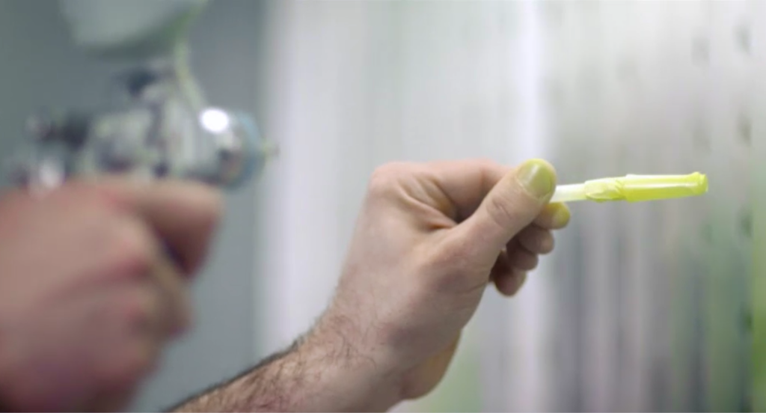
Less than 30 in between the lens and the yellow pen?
yes
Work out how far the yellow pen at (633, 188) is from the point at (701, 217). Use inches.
Somewhere around 3.0 in.
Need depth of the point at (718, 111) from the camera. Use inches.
Looks like 17.2 in.
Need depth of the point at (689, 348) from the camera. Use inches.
It's about 17.9 in away.
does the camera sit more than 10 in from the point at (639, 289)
yes
